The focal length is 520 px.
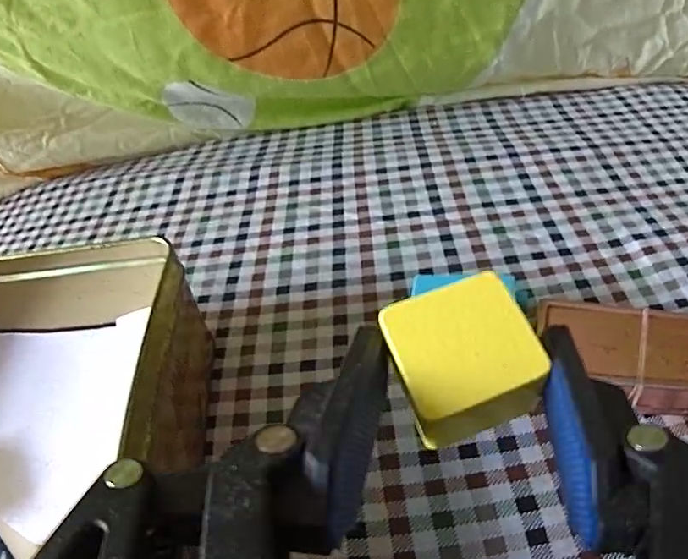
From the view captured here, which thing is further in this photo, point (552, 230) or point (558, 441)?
point (552, 230)

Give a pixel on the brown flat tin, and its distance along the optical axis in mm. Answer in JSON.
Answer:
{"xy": [646, 360], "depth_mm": 157}

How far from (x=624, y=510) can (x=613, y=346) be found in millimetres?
116

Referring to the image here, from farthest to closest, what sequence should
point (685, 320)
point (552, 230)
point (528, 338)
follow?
point (552, 230)
point (685, 320)
point (528, 338)

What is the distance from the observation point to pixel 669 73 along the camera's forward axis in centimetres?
34.5

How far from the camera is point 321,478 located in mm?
80

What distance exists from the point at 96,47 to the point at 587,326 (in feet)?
1.095

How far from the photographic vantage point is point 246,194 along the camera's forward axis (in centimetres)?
31.9

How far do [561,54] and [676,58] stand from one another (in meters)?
0.114

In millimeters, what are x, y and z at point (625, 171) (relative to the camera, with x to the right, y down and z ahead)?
(169, -64, 275)

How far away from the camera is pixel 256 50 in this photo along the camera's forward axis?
0.306m

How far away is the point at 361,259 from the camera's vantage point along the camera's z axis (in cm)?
25.5

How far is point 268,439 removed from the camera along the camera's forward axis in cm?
8.6

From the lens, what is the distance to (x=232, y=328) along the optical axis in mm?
232

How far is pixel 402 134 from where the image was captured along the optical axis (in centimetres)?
35.1

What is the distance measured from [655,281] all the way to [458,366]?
6.19 inches

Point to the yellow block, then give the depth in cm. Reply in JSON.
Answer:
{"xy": [464, 364], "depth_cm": 10.3}

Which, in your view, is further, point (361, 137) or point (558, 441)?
point (361, 137)

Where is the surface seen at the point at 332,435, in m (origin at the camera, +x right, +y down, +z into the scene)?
(-0.003, 0.027, 0.087)

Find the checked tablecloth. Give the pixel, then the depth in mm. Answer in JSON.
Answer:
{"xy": [561, 191], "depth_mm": 270}

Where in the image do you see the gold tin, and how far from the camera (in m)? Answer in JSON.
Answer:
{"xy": [172, 301], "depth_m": 0.182}
